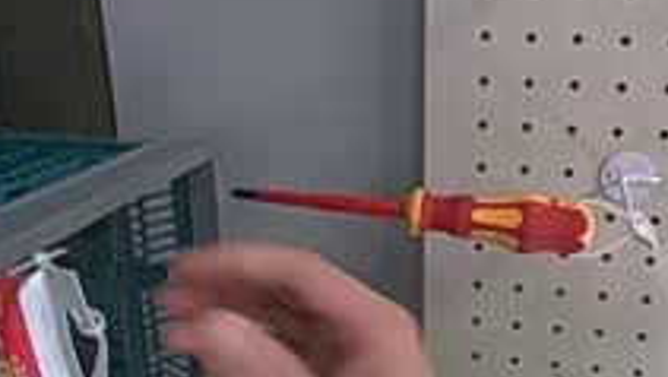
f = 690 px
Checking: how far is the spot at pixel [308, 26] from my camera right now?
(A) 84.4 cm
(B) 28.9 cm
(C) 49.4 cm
(C)

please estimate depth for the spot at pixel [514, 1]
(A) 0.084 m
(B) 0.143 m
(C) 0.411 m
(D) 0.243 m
(C)

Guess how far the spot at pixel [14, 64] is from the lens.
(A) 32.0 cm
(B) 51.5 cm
(B)

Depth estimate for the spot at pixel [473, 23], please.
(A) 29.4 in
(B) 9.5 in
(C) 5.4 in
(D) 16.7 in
(D)

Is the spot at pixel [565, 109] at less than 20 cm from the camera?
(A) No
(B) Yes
(A)

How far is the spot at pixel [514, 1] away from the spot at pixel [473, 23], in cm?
2.9 cm

